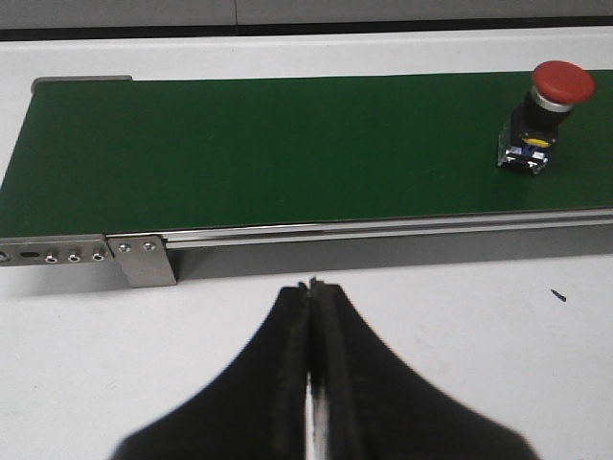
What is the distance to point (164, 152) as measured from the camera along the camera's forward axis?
1.140 ft

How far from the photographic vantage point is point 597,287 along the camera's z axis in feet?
1.25

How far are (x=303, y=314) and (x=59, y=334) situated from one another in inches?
11.74

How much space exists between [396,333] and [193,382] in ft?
0.48

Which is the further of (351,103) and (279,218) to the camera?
(351,103)

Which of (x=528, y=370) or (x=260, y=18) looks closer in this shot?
(x=528, y=370)

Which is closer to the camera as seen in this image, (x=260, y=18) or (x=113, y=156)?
(x=113, y=156)

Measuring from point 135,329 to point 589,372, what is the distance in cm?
32.8

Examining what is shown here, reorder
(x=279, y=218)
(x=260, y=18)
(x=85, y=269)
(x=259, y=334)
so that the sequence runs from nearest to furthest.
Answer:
1. (x=259, y=334)
2. (x=279, y=218)
3. (x=85, y=269)
4. (x=260, y=18)

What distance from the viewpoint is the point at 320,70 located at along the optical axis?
1.704 feet

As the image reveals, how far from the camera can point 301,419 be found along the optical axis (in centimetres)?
6.7

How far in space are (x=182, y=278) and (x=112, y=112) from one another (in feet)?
0.46

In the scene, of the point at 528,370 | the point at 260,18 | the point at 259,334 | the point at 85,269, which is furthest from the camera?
the point at 260,18

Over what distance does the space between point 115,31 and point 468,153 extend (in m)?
0.41

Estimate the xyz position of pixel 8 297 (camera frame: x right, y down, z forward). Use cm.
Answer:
(-22.0, 6.5, 34.7)

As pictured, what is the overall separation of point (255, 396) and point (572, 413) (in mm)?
338

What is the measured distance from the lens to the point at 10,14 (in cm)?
50.5

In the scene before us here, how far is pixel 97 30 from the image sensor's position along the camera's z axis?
531 mm

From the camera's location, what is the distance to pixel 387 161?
0.35m

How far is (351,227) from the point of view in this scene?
323 millimetres

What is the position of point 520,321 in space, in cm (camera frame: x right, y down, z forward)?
(16.2, 8.6, 36.0)

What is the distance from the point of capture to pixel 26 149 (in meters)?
0.34

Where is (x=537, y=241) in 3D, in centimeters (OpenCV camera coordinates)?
(19.7, 2.8, 40.5)
